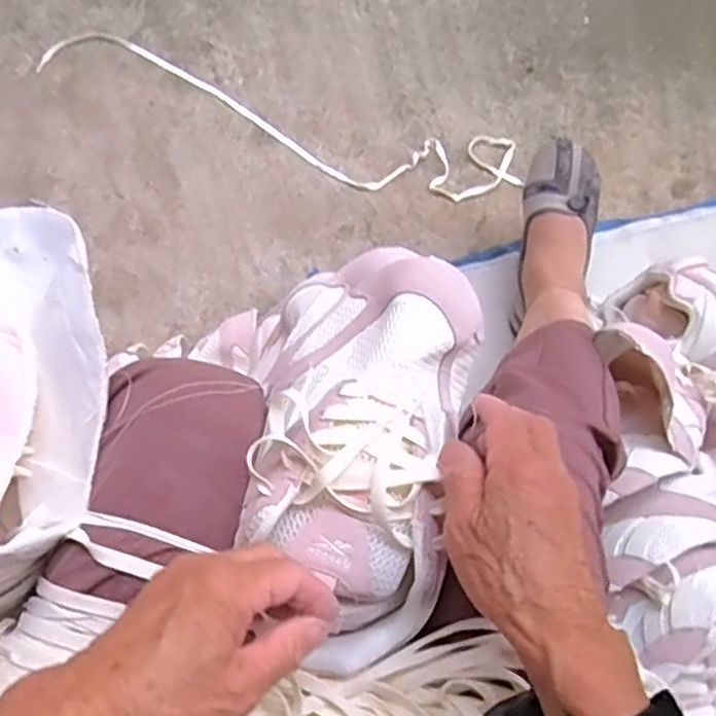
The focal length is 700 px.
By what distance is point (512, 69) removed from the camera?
3.273 feet

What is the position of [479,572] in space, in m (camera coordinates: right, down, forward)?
(0.056, 0.098, 0.320)

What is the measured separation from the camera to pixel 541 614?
301 mm

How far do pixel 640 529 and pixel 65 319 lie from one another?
19.53 inches

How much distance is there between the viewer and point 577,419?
1.471 feet

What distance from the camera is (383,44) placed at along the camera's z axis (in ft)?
3.317

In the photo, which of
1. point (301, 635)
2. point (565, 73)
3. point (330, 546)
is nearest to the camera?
point (301, 635)

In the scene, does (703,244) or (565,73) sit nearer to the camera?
(703,244)

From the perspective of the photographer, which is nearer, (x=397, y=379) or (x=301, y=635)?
(x=301, y=635)

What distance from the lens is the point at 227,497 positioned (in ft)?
1.297

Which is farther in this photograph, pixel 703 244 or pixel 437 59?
pixel 437 59

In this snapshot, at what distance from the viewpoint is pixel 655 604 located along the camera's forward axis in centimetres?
59.9

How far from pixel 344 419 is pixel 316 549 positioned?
0.072 metres

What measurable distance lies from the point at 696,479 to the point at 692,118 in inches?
23.00

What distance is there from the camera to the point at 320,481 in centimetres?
36.7

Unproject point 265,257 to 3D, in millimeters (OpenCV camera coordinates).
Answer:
(-116, -126, 879)

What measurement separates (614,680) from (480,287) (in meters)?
0.608

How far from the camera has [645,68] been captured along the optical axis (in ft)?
3.316

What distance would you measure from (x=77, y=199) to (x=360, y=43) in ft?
1.499

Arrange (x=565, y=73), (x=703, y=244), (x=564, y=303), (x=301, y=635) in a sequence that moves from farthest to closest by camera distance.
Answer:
1. (x=565, y=73)
2. (x=703, y=244)
3. (x=564, y=303)
4. (x=301, y=635)

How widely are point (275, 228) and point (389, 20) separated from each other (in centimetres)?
39.2

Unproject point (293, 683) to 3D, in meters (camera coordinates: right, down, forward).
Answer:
(-0.034, 0.173, 0.371)

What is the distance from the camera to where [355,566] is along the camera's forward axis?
37.0 centimetres
